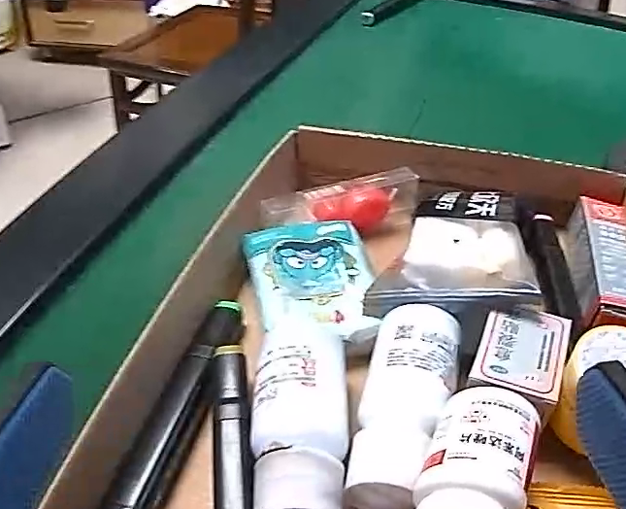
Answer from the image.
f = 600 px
Prompt: The surface at (188, 65) or the surface at (430, 213): which one is farther away from the camera?
Options: the surface at (430, 213) | the surface at (188, 65)
Response: the surface at (188, 65)

Prompt: Work out which of the surface at (543, 152) and the surface at (16, 123) is closer to the camera.
Options: the surface at (543, 152) | the surface at (16, 123)
Response: the surface at (543, 152)

Prompt: At what distance from the camera does the surface at (148, 69) appear?
Options: 48.0 inches | 28.2 inches | 139.7 inches | 81.9 inches
Response: 48.0 inches

Prompt: How far away does the surface at (40, 424) sit from the point where this was shot?
Options: 1.9 inches | 3.8 inches
Response: 3.8 inches

Prompt: i need the depth for the surface at (230, 121)
Options: 36.0 inches | 17.2 inches
Response: 17.2 inches

